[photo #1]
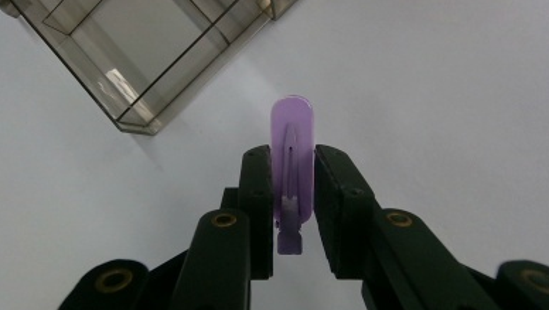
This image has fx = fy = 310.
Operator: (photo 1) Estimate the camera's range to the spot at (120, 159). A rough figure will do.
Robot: ~17 centimeters
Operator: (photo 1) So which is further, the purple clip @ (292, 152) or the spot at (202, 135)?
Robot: the spot at (202, 135)
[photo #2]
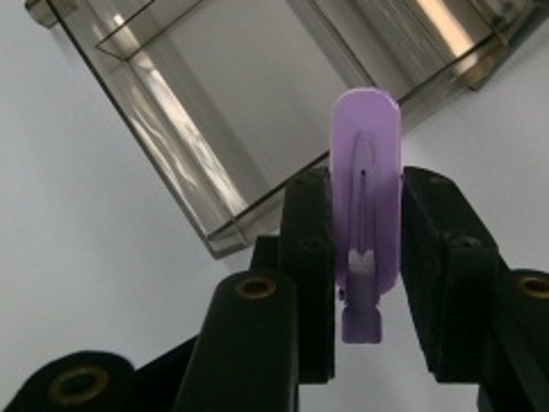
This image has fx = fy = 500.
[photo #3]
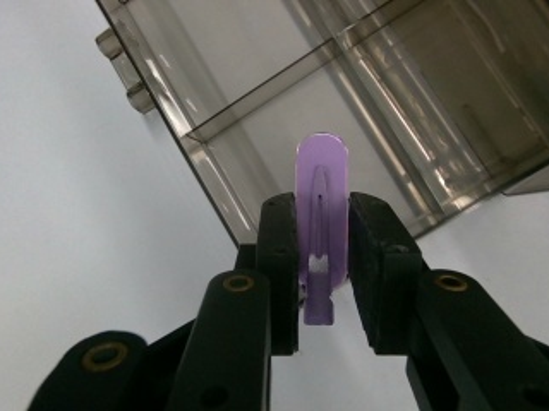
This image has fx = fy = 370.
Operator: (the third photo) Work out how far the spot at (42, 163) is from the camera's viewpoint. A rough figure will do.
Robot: ~17 centimeters
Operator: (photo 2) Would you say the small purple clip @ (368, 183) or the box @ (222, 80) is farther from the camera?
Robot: the box
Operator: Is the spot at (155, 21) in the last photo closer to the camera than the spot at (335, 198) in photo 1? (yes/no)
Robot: no
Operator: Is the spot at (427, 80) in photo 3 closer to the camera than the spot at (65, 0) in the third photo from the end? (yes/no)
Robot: yes
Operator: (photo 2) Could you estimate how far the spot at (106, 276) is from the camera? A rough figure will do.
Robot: ~18 centimeters
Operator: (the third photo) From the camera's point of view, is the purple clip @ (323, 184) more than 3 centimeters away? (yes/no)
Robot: yes
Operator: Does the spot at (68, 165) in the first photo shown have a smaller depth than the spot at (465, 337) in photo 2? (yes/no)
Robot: no
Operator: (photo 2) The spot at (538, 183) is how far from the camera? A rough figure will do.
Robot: ~15 centimeters
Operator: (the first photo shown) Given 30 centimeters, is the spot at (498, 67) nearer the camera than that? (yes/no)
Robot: yes
